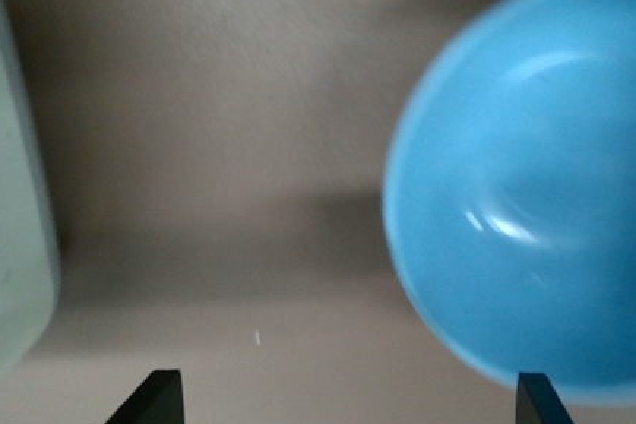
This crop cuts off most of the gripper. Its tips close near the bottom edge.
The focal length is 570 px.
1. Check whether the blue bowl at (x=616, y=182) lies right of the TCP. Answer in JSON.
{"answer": true}
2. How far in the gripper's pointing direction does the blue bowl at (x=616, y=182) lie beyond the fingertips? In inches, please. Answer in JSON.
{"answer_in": 1.9}
